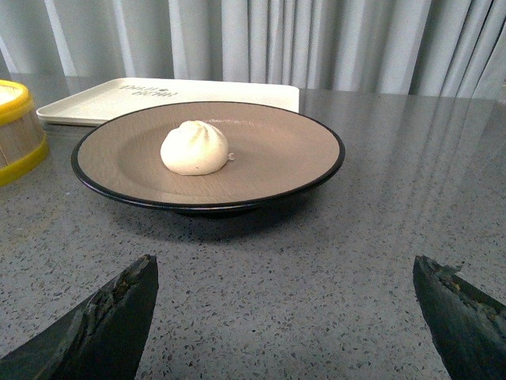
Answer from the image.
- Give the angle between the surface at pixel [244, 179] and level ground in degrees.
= 2
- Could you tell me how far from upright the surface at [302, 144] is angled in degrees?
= 60
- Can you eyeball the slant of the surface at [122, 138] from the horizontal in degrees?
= 30
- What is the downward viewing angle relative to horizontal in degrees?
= 30
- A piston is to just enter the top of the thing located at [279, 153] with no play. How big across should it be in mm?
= 201
